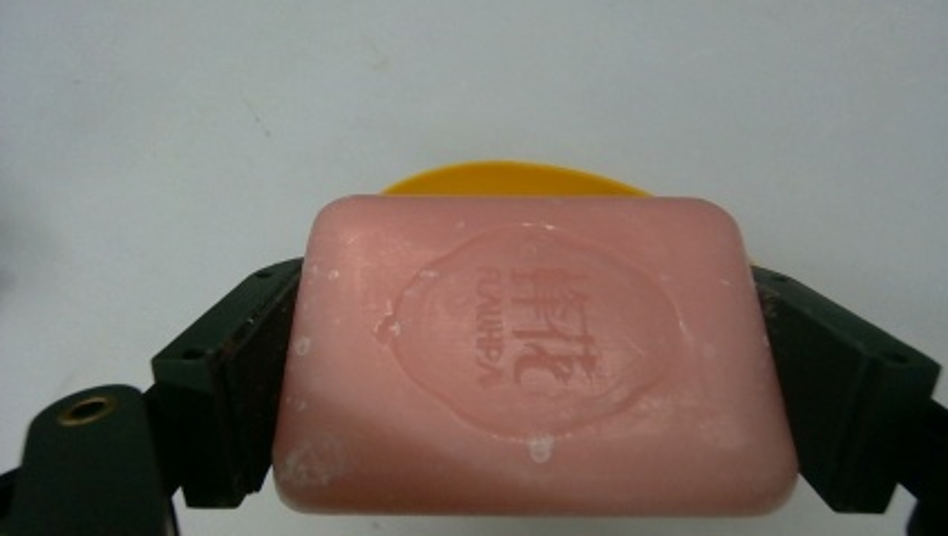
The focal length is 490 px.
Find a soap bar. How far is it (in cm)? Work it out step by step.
Pixel: (531, 374)
Endpoints: (289, 356), (770, 356)
Apparent size = 770 − 289 = 481 px
Physical size ≈ 7.5 cm
Depth = focal length × physical size / apparent size = 490 × 7.5 / 481 = 7.6 cm
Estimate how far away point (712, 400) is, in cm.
7.1
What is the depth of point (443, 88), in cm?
24.7
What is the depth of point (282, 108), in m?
0.263
